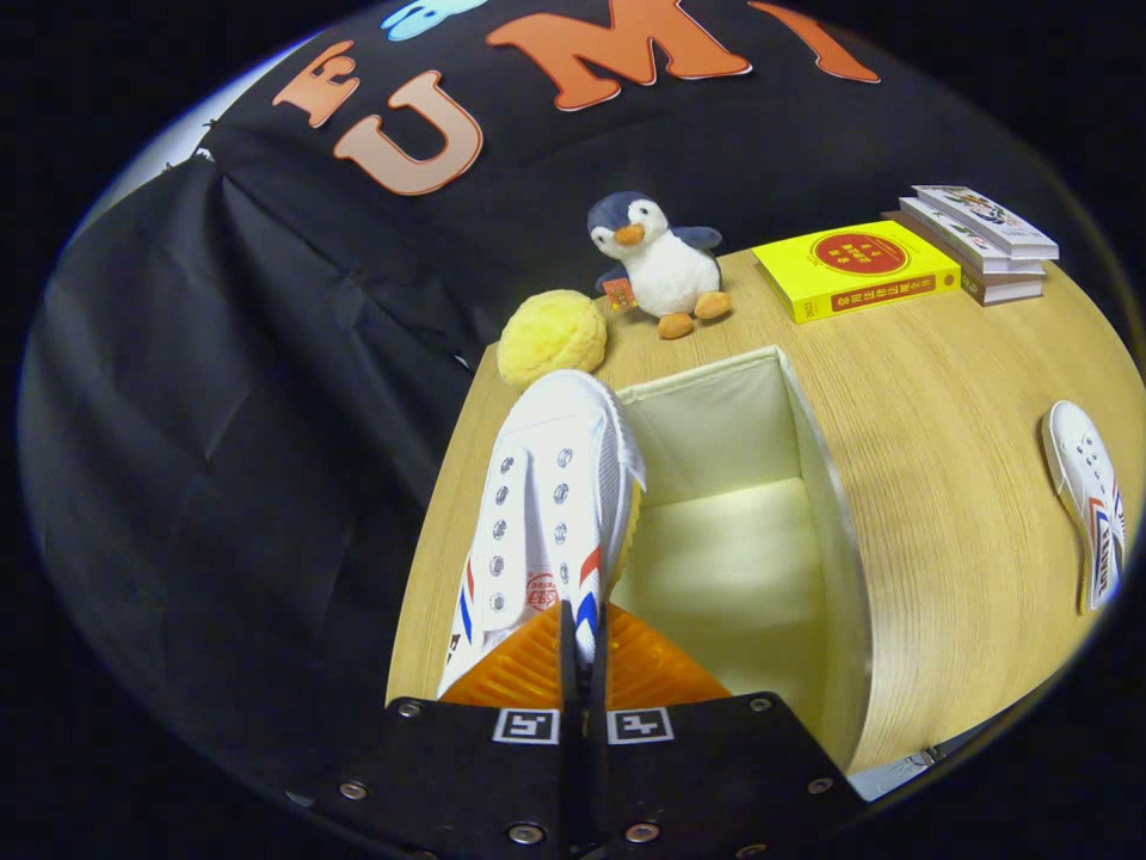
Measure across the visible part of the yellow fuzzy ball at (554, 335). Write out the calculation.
True span ≈ 15.2 cm
Edge pixels: (496, 351), (607, 322)
Apparent span = √((607 − 496)² + (351 − 322)²) = 115 px
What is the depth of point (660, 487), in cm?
31.7
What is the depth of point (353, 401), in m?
0.824
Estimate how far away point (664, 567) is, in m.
0.306
